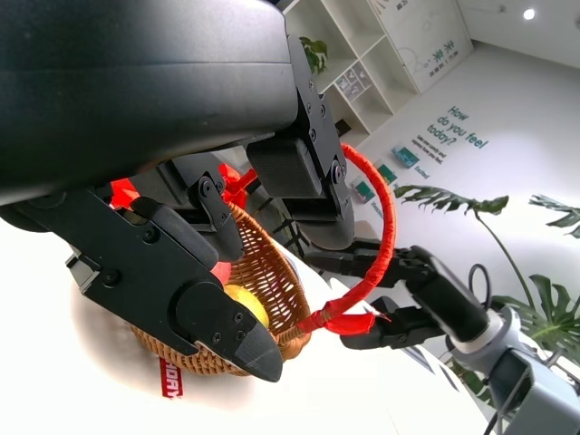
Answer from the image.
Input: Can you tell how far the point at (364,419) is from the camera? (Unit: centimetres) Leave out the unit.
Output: 48.0
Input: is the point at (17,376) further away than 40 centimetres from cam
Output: No
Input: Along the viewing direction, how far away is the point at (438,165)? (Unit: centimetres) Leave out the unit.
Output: 329.9
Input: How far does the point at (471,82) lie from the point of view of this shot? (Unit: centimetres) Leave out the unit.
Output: 350.1
